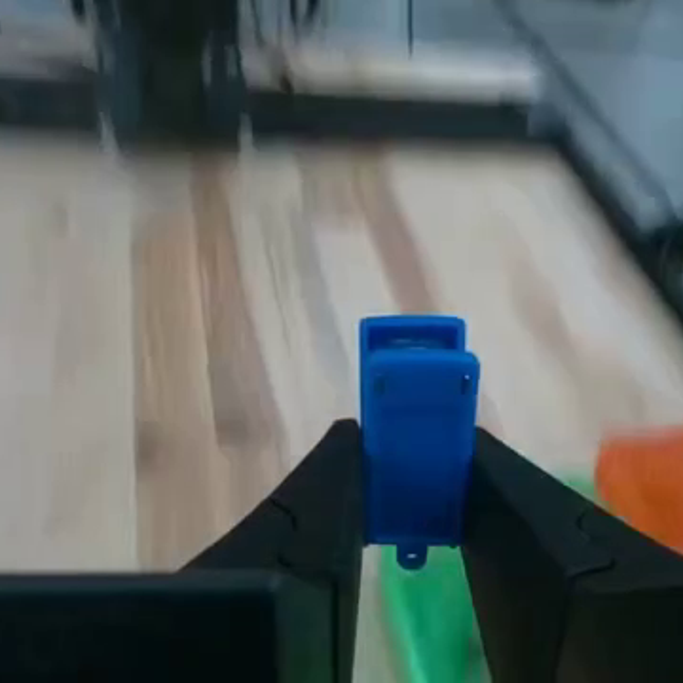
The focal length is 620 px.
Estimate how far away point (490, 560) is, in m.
0.083
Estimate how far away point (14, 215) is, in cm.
42.3
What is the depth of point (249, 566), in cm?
6.0
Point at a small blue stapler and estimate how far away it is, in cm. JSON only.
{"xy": [418, 435], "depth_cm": 9.2}
